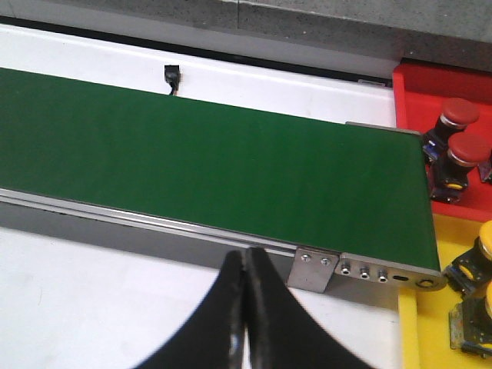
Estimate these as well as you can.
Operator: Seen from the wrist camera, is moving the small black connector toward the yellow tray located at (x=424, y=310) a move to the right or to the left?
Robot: right
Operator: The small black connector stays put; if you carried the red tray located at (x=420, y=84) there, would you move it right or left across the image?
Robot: left
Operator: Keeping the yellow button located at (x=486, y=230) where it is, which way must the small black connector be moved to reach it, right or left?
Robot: right
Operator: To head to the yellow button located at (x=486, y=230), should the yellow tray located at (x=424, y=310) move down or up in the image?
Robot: up
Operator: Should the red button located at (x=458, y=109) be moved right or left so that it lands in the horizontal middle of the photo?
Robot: left
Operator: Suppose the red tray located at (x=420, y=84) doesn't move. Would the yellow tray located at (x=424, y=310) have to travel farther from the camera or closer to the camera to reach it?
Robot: farther
